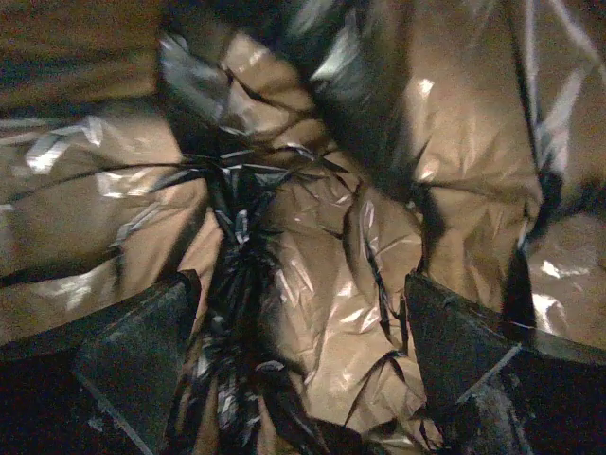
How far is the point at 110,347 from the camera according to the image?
8.6cm

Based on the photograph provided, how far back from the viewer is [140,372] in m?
0.10

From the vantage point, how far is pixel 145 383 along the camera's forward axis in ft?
0.34

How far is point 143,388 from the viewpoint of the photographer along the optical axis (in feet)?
0.34
